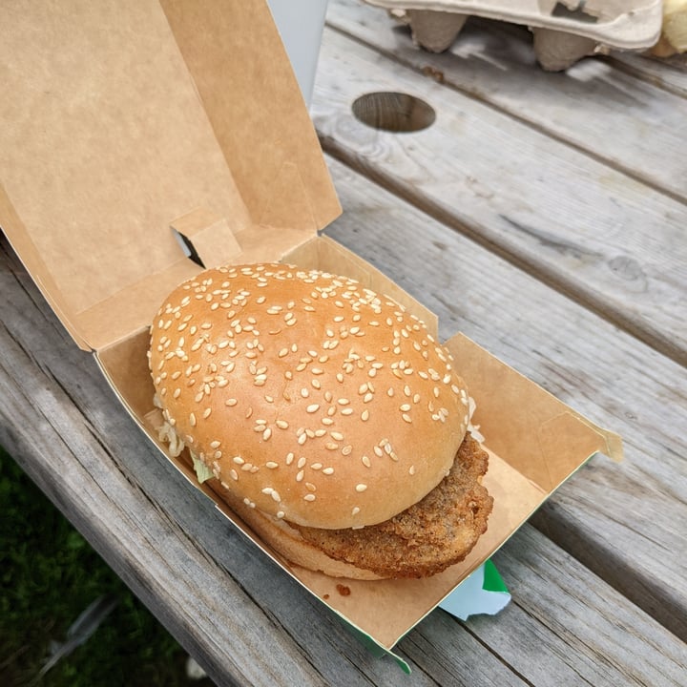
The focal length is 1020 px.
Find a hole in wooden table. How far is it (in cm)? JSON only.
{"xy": [393, 112], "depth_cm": 51.1}
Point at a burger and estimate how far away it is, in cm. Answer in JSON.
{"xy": [321, 418], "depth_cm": 30.6}
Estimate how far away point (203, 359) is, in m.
0.322
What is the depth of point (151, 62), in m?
0.380
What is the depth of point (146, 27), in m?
0.376
